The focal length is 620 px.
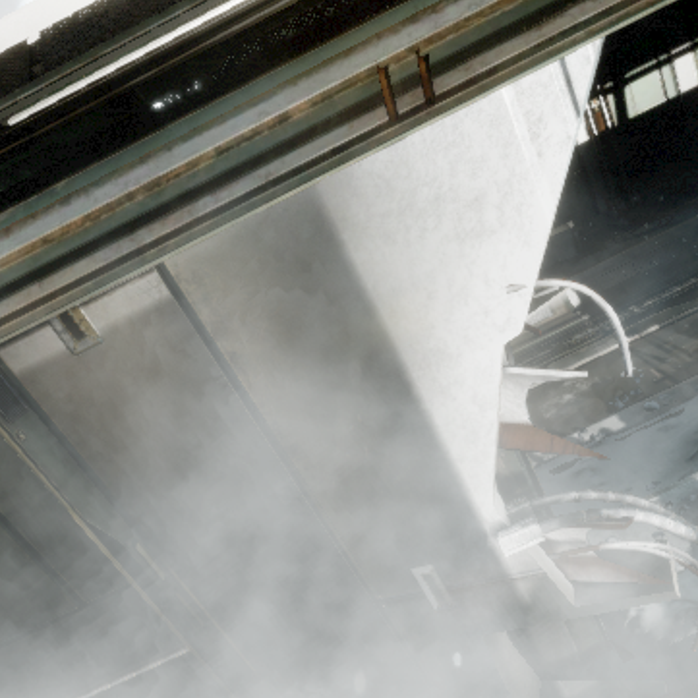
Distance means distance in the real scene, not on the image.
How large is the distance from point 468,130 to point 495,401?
2.70 feet

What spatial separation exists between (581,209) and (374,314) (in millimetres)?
9539

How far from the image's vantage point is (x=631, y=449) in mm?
5145

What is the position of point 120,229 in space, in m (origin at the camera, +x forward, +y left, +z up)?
(2.76, 0.89, 0.46)

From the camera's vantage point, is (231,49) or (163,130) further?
(231,49)

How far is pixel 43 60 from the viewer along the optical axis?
465 centimetres

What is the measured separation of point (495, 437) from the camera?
2.07 meters

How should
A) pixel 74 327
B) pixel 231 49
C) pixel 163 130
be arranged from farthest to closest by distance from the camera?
pixel 231 49
pixel 163 130
pixel 74 327

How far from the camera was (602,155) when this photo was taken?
10003 millimetres

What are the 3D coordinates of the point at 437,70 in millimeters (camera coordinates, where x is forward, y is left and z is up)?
(2556, -369, 1062)

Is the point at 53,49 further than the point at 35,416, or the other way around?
the point at 53,49

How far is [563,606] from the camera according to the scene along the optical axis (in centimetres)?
228

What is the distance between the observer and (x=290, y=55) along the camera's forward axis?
7.11 metres

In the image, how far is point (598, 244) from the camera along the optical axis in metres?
9.40

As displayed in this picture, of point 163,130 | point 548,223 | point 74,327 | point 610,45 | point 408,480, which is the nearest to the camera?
point 548,223

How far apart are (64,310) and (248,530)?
3.91 feet

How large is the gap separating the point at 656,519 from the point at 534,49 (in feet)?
6.01

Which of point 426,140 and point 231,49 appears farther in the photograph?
point 231,49

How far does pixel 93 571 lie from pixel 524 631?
81.1 inches

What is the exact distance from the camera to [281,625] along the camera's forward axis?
10.1ft

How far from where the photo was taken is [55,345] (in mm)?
2691

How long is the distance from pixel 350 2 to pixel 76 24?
3.58 m

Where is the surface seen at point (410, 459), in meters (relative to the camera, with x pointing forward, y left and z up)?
(2.22, -0.23, -0.41)
